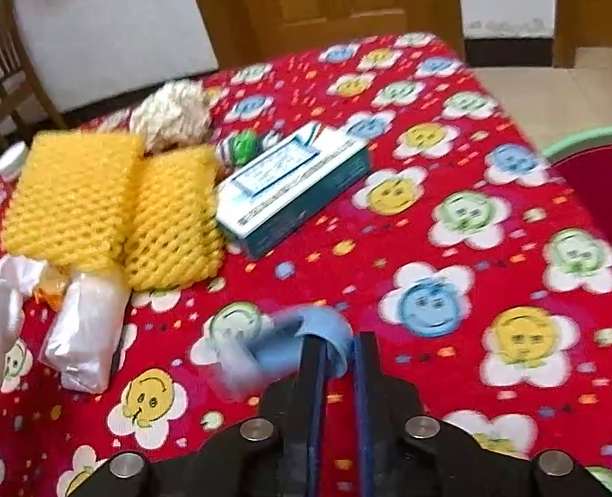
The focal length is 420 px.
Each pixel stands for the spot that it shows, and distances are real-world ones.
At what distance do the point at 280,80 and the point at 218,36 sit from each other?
1399 mm

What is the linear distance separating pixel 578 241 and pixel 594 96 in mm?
1398

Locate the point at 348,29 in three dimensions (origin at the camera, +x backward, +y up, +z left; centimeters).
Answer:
(-160.8, 91.4, -16.3)

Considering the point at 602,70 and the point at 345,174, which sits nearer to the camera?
the point at 345,174

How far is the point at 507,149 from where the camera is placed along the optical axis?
0.22 meters

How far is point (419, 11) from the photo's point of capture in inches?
57.63

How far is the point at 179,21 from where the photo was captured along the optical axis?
150.0 cm

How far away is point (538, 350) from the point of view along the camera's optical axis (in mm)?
142

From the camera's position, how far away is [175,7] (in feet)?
4.76

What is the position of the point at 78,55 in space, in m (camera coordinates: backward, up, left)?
(-1.667, 0.900, 1.108)

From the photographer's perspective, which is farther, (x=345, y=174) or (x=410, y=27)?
(x=410, y=27)

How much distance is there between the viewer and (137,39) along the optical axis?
1.58 m

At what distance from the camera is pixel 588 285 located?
153 millimetres

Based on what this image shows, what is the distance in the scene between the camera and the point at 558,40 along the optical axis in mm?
1234

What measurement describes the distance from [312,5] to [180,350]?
172.8cm

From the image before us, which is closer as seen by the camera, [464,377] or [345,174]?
[464,377]

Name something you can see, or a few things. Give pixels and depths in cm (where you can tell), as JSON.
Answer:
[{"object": "light blue scrap", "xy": [283, 339]}, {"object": "white folded bag", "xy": [88, 328], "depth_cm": 18.3}, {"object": "teal-and-white box", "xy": [295, 185], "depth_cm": 21.9}]

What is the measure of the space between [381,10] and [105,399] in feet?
5.69
